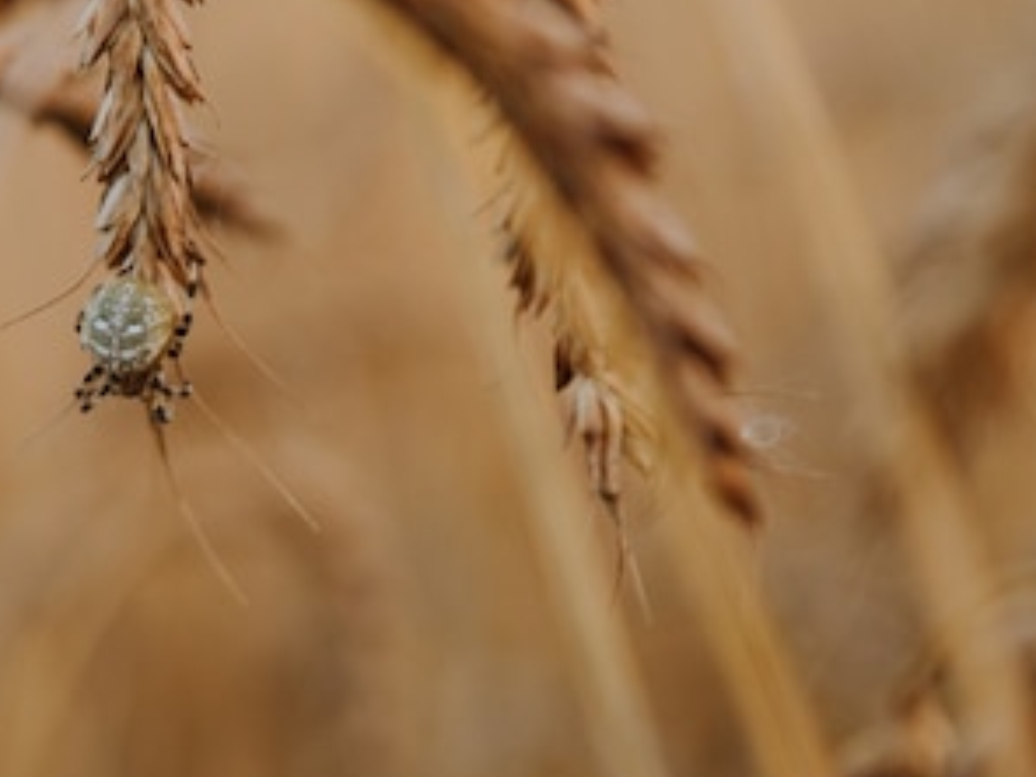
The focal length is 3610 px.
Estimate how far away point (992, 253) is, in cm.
47.3
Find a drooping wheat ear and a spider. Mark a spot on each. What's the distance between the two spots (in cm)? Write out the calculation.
Drooping wheat ear: pixel (145, 15), depth ≈ 37.5 cm
Spider: pixel (134, 344), depth ≈ 38.8 cm
Offset in the image plane ≈ 3.4 cm
Depth offset = 38.8 − 37.5 = 1.3 cm
Straight-line distance = √(offset in the image plane² + depth offset²) = √(3.4² + 1.3²) = 3.6 cm
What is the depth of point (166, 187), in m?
0.376
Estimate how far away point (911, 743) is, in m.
0.451
